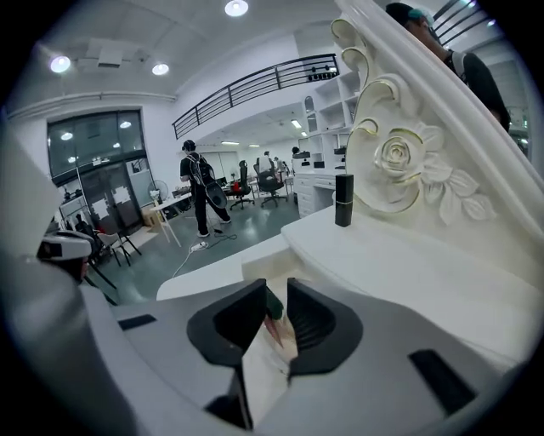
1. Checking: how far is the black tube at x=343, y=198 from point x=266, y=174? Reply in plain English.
The black tube at x=343, y=198 and point x=266, y=174 sit about 9.8 feet from each other.
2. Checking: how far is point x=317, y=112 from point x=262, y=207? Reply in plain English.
Point x=317, y=112 and point x=262, y=207 sit about 7.3 feet from each other.
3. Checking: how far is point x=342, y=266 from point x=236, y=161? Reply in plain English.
Point x=342, y=266 and point x=236, y=161 sit about 17.5 feet from each other.
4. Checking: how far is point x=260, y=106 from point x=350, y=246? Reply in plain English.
Point x=260, y=106 and point x=350, y=246 sit about 13.0 feet from each other.
